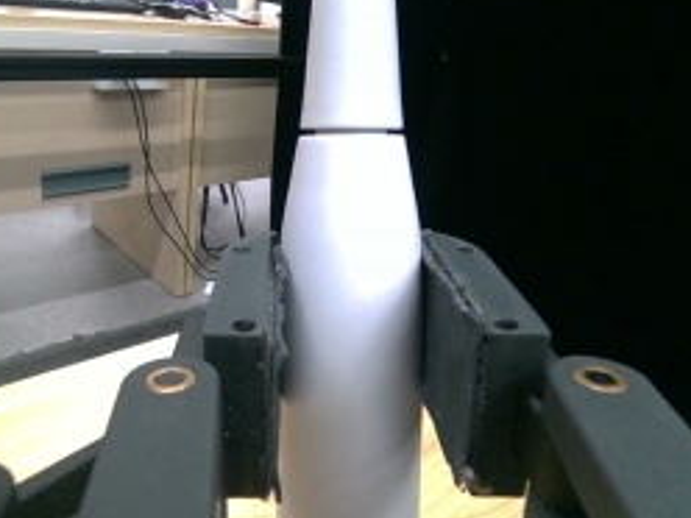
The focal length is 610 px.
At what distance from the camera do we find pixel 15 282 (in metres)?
1.557

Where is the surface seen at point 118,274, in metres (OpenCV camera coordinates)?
(-0.656, 0.044, 1.687)

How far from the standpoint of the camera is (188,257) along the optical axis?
5.175ft

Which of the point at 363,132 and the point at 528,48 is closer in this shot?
the point at 363,132

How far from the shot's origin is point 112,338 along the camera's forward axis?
140.1cm

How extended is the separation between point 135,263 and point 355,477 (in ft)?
5.828

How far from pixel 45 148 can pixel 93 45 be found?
9.84 inches

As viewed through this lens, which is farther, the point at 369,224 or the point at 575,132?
the point at 575,132

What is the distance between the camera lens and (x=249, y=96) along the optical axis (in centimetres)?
152.7

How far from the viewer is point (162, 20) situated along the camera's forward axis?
1.343m

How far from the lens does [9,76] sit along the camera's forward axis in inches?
34.74

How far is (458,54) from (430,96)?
112mm

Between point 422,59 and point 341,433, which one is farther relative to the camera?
point 422,59

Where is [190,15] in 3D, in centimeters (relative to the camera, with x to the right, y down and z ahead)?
(-39.1, -61.4, 148.0)

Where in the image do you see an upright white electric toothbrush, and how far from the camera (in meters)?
(352,335), 0.091 meters

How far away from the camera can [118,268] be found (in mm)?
1709

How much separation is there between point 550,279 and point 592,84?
0.359m

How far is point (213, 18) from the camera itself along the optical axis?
4.976 ft
